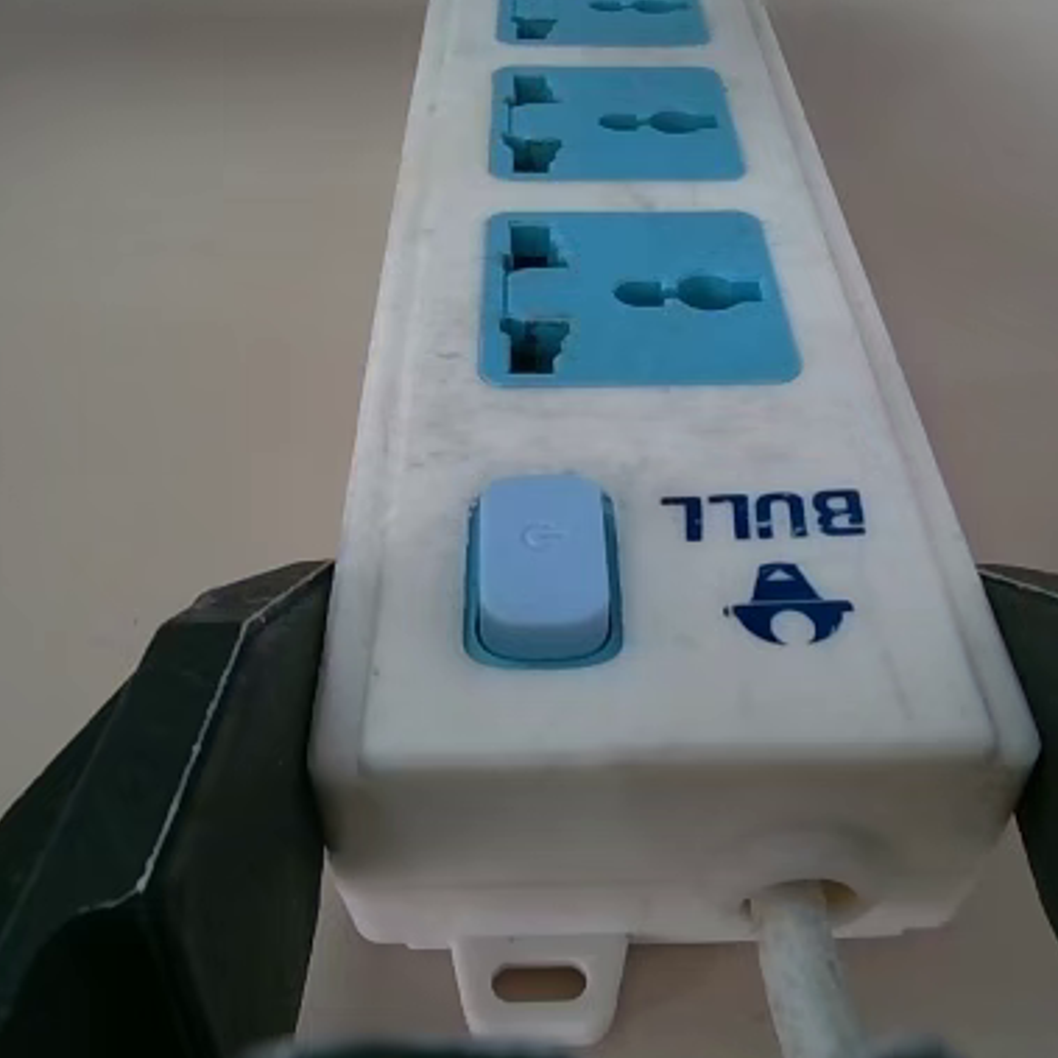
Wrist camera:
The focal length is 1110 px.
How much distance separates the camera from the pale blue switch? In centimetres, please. 9 cm
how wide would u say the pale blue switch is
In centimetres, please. 1 cm
